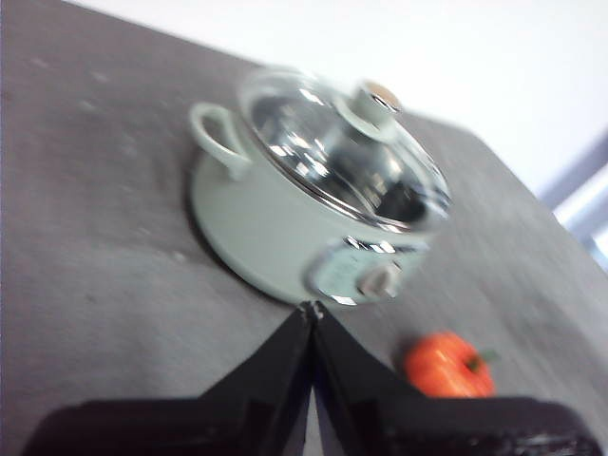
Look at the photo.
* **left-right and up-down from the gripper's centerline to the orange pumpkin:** right: 124 mm, down: 190 mm
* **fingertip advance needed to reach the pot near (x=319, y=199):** 203 mm
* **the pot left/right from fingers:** right: 7 mm
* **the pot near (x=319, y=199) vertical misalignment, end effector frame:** down: 24 mm
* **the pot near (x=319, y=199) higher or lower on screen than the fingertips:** higher
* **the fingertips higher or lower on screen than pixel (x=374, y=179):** lower
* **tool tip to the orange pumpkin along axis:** 218 mm
